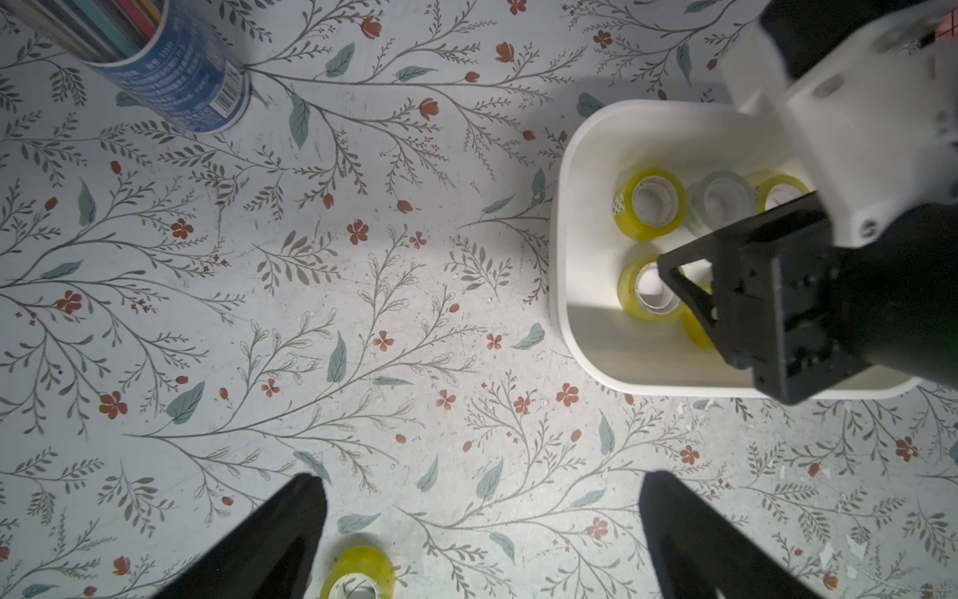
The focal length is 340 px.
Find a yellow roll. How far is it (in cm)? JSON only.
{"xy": [650, 198], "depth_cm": 25.4}
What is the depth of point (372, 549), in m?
0.243
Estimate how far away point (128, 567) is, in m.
0.236
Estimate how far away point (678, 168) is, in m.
0.265
